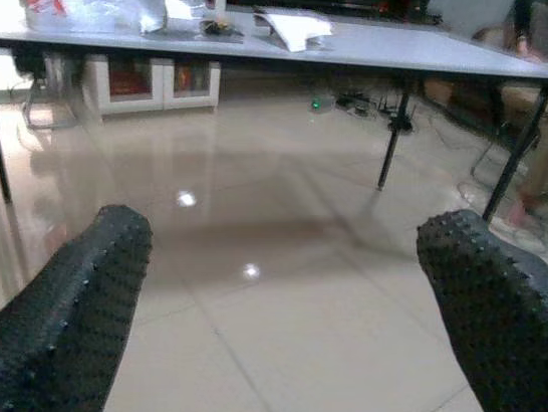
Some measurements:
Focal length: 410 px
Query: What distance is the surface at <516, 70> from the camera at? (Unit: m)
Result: Looks like 1.048 m.
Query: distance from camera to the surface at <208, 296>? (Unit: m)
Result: The camera is 1.128 m from the surface at <208, 296>.
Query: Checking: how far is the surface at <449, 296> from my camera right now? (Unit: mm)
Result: Estimated at 92 mm.
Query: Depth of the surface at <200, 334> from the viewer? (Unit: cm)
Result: That's 102.3 cm.
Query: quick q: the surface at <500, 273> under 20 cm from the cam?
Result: yes
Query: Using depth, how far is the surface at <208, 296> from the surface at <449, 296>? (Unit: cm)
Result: Roughly 108.5 cm.
